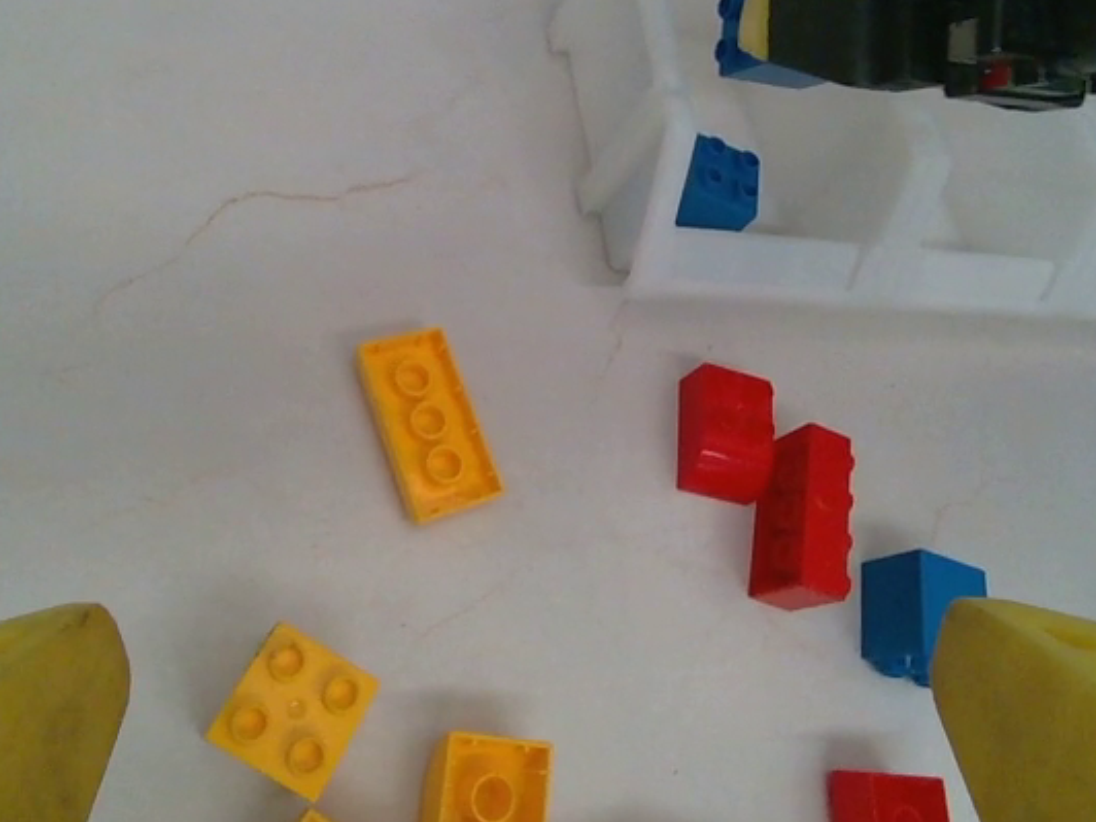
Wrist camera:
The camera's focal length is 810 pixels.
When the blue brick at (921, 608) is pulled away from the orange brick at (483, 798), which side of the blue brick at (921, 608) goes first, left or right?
right
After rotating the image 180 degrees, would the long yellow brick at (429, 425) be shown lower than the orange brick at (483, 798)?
yes
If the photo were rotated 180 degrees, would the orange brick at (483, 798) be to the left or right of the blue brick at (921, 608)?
right
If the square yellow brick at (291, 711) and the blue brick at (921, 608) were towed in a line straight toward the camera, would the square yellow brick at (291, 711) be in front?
yes
